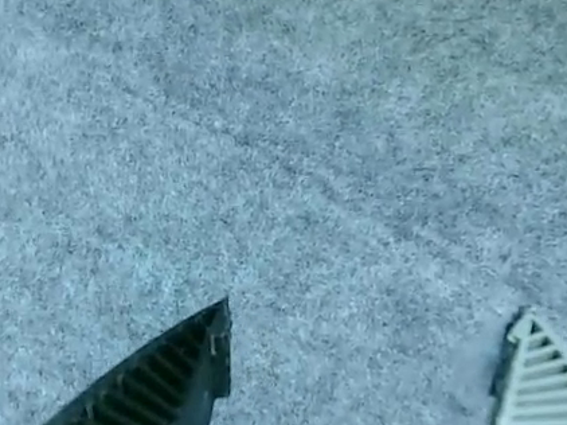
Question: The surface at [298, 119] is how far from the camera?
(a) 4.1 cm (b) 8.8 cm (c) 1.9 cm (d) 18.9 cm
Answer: d

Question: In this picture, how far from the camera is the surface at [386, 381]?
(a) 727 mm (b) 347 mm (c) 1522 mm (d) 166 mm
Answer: d

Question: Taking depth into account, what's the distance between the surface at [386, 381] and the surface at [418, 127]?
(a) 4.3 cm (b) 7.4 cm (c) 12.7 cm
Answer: b

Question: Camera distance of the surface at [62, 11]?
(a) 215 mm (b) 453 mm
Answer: a

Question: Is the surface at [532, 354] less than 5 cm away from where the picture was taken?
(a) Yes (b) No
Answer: b

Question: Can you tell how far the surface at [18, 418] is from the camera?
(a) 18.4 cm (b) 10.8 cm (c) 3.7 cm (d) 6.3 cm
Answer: a

